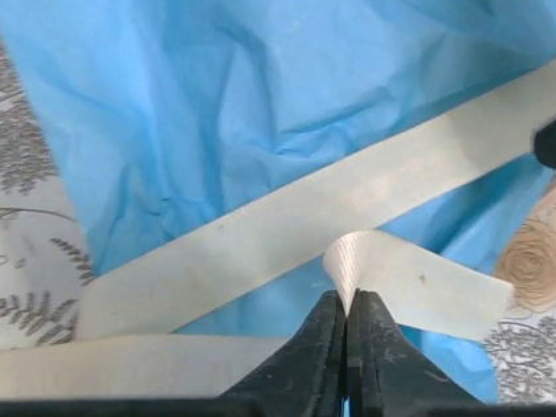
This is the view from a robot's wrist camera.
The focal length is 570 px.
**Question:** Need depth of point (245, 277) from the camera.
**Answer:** Approx. 7.2 inches.

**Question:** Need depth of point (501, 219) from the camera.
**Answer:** Approx. 7.6 inches.

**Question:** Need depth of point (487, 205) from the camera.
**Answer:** Approx. 7.5 inches.

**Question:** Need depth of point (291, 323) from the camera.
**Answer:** Approx. 7.2 inches.

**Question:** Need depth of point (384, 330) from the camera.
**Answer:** Approx. 4.2 inches.

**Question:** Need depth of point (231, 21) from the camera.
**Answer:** Approx. 7.1 inches.

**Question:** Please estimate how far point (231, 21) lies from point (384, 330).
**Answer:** Approx. 4.5 inches.

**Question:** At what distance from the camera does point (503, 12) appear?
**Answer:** Approx. 7.8 inches.

